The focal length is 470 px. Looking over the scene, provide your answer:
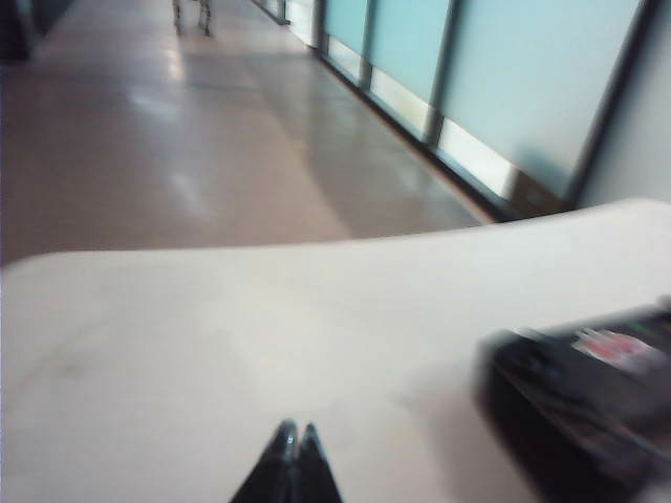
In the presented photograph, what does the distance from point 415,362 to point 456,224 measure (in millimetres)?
1782

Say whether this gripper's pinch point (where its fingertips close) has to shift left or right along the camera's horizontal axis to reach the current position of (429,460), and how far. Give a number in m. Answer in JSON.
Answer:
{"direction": "right", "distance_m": 0.055}

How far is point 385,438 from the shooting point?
0.267 metres

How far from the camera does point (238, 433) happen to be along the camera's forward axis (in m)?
0.259

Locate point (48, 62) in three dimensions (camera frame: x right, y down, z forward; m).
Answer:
(-2.077, -1.339, 3.349)

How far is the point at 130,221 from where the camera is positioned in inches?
70.46

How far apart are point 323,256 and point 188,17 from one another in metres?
5.578

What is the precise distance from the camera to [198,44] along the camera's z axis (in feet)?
13.980

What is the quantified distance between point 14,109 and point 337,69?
7.510 feet

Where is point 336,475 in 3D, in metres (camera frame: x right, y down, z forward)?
(-0.004, 0.114, 0.245)

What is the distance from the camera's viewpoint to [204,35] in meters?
4.625

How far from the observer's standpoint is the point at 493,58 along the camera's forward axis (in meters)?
2.060

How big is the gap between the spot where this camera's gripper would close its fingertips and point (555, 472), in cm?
19.2

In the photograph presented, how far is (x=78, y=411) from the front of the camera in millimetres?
260

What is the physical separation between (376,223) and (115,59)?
2785 millimetres

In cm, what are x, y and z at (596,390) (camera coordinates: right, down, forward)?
(14.4, 7.9, 27.4)

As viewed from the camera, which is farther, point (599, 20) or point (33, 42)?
point (33, 42)

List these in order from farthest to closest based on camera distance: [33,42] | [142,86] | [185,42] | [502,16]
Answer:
1. [185,42]
2. [33,42]
3. [142,86]
4. [502,16]

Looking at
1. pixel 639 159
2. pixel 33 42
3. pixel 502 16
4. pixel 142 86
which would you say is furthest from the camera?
pixel 33 42

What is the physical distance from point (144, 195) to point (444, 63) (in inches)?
62.02

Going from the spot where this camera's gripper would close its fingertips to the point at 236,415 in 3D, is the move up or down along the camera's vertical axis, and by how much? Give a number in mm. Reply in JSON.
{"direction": "down", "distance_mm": 54}

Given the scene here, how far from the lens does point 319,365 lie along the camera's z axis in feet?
1.008

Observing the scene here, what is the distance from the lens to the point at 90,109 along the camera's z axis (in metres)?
2.690

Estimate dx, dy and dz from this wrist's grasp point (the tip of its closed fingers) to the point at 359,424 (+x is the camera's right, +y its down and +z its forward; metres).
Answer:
(0.018, 0.060, 0.177)

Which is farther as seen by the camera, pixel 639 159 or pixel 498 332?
pixel 639 159

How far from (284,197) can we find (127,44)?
286.9 cm

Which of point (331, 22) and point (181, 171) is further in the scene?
point (331, 22)
